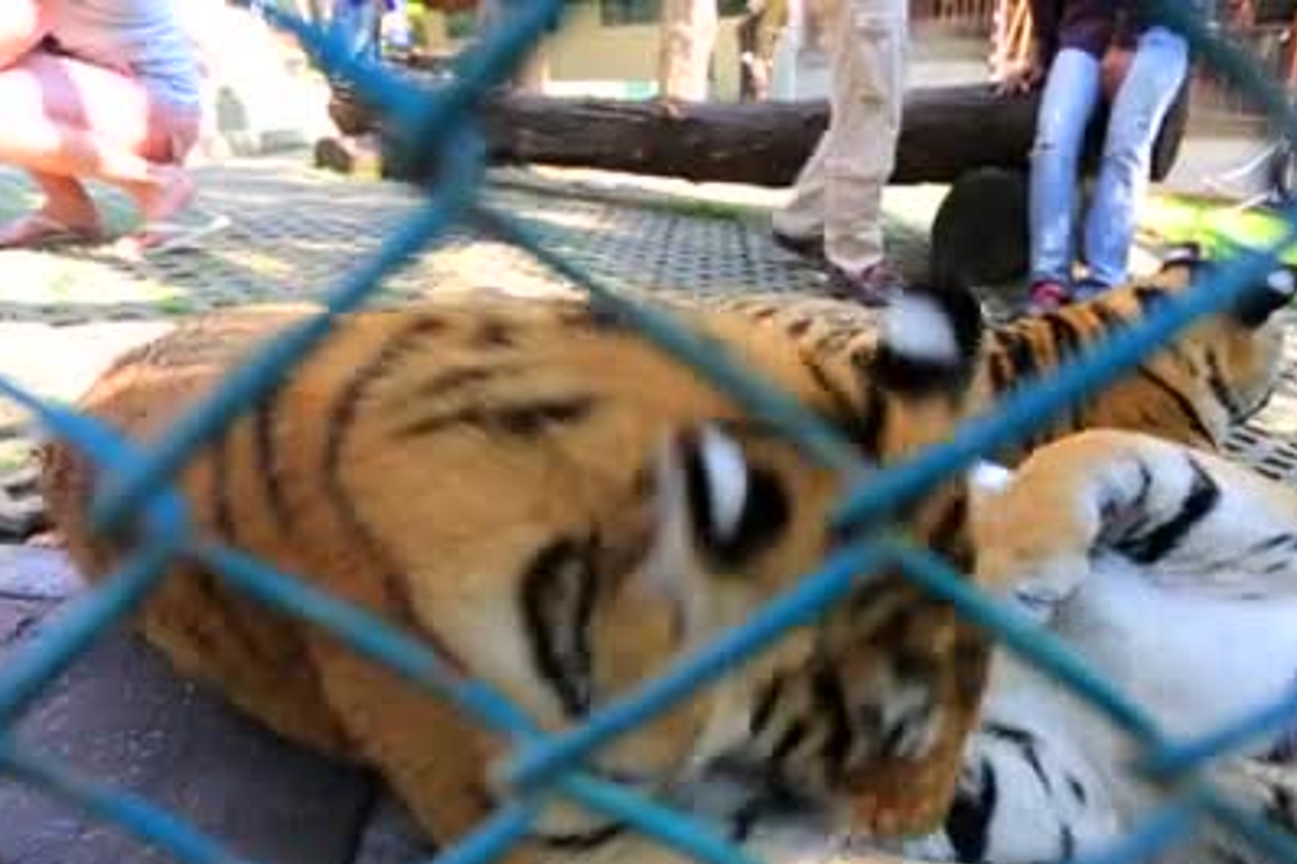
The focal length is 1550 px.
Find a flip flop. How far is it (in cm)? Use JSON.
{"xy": [171, 236], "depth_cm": 350.3}
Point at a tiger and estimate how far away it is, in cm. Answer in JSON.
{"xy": [591, 601], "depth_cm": 110.5}
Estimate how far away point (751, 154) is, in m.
4.46
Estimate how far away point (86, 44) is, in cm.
335.3
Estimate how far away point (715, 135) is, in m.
4.48
